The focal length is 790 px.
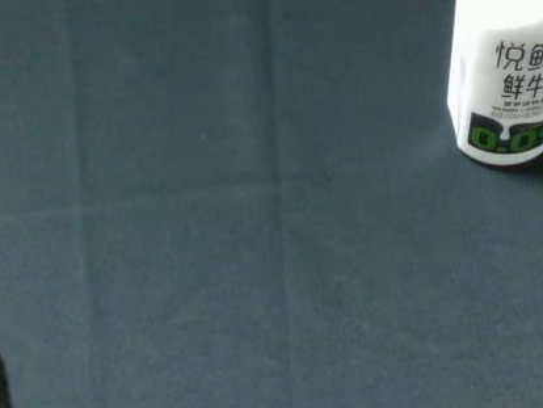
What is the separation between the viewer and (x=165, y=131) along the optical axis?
1.370 feet

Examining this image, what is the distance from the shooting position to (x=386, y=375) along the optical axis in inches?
13.56

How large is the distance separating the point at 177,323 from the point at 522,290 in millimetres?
157

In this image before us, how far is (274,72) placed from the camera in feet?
1.41

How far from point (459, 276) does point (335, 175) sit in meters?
0.08

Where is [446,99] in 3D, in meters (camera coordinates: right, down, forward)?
(0.091, -0.054, 0.411)

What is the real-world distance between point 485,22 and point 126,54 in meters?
0.21

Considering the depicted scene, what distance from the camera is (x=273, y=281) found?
37.0 centimetres

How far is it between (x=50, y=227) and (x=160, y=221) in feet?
0.18

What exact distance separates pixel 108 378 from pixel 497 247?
187 mm

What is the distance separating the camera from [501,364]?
1.122 ft

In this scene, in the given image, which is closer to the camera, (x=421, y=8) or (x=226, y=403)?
(x=226, y=403)

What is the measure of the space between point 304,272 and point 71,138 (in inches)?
5.73

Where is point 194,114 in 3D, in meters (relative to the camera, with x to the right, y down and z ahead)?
(-0.040, -0.047, 0.421)

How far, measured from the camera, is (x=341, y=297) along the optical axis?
364 mm

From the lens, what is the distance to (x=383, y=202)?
38.5cm

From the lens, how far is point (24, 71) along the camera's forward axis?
44.5cm

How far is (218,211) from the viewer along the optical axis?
0.39 m

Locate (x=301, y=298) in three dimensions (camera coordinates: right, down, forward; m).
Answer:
(0.014, 0.043, 0.365)
